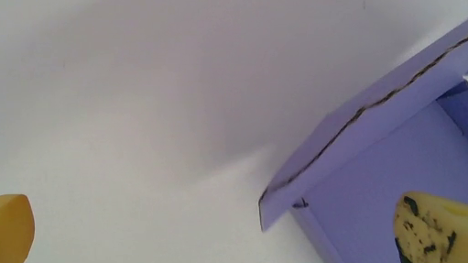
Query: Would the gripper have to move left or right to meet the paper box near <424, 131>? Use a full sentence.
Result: To reach the paper box near <424, 131>, the hand has to go right.
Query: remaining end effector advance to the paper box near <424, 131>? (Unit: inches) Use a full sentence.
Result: The paper box near <424, 131> lies ahead of the gripper tips, along the gripper axis, by 7 inches.
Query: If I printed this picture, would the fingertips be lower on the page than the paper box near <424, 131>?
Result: Yes.
